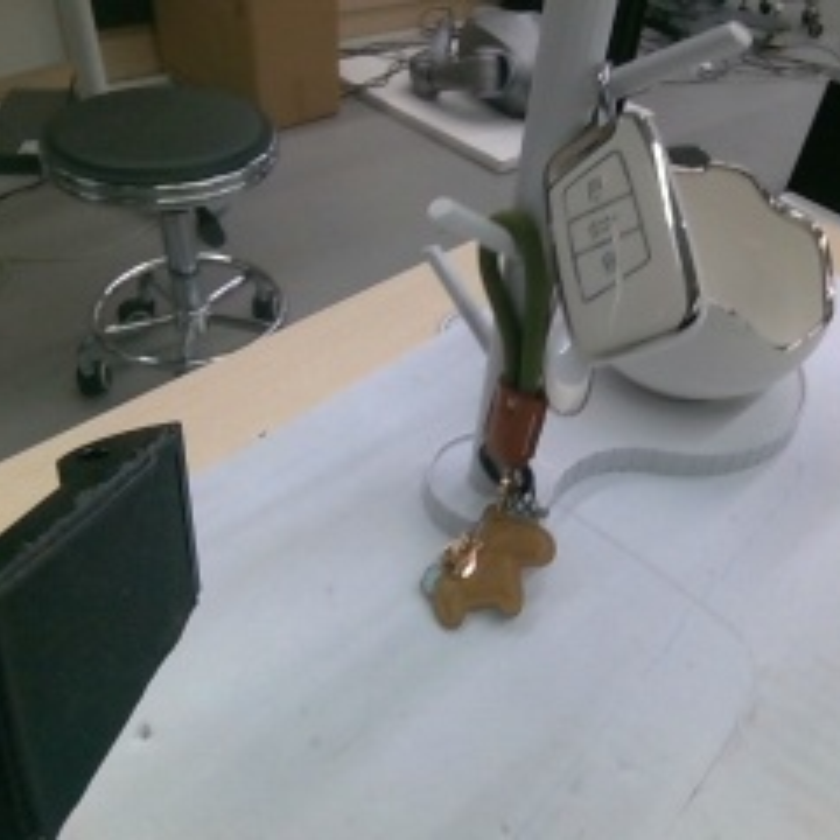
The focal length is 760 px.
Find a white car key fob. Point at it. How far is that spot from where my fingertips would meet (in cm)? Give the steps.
Where the fingertips would meet: pixel (523, 470), depth ≈ 11.4 cm
White car key fob: pixel (624, 267), depth ≈ 19.7 cm
Ahead = object depth - fingertip depth = 19.7 - 11.4 = 8.3 cm
Right of the fingertips ≈ 3.3 cm
Down from the fingertips ≈ -4.7 cm
Straight-line distance = √(ahead² + right² + down²) = √(8.3² + 3.3² + (-4.7)²) = 10.1 cm
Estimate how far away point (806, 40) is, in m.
3.322
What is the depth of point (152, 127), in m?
1.047
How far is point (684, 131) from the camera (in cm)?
241.2
